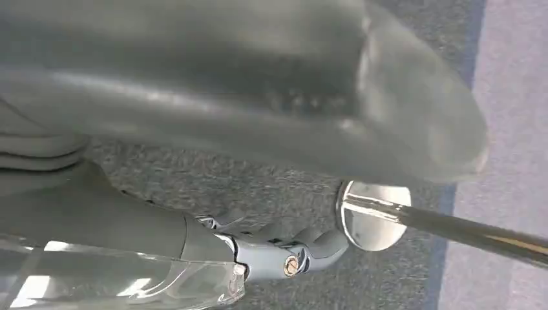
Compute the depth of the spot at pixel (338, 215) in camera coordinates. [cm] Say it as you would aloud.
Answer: Ninety-one centimetres.
